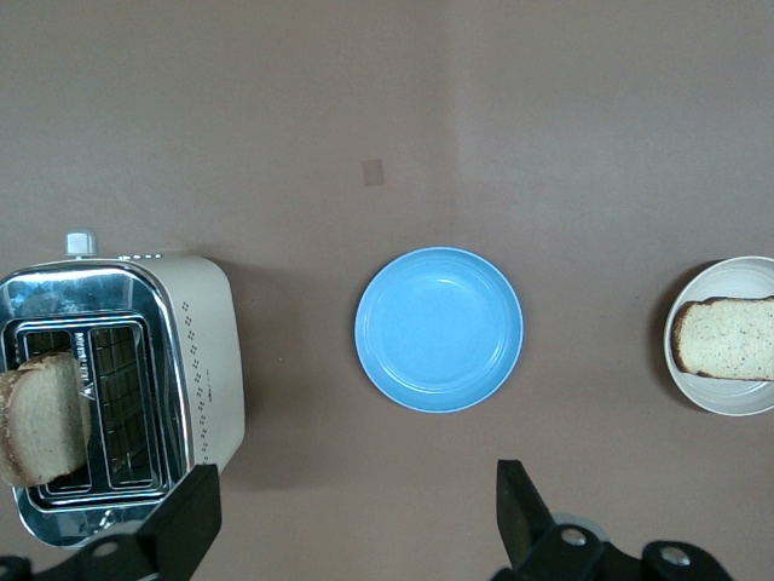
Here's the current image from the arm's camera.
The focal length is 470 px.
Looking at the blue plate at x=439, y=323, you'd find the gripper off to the left in this shot.
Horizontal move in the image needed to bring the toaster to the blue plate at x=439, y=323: right.
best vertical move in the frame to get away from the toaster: down
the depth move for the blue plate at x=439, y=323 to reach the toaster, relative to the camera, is closer
